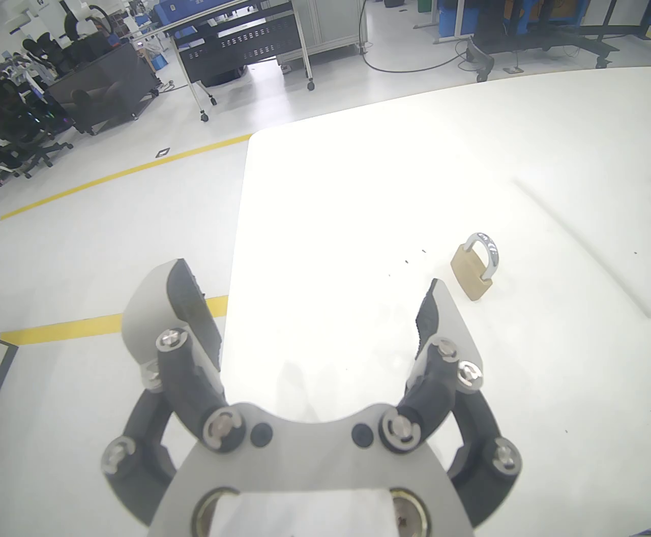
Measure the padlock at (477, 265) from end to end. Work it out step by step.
Real span ≈ 4.3 cm
Edges: (458, 246), (492, 280)
Span in pixels = √((492 - 458)² + (280 - 246)²) = 48 px
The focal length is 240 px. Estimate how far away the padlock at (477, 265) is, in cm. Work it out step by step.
Depth = focal length × real span / span in pixels = 240 × 4.3 / 48 = 21.5 cm
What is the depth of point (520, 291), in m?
0.22
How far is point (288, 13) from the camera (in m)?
2.08
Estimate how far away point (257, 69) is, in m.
3.07
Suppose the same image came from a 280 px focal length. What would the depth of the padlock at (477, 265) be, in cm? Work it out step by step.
Depth = focal length × real span / span in pixels = 280 × 4.3 / 48 = 25.1 cm
